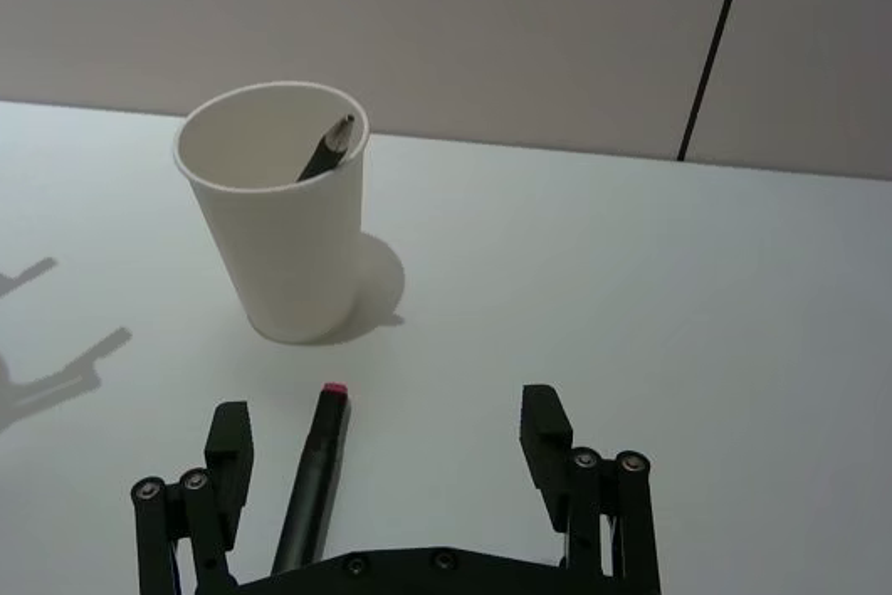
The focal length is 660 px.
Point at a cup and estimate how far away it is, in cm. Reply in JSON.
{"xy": [286, 236], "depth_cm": 27.9}
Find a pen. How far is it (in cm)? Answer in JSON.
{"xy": [331, 148], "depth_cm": 26.1}
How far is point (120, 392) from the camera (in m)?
0.33
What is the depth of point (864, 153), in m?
0.41
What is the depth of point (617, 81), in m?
0.41
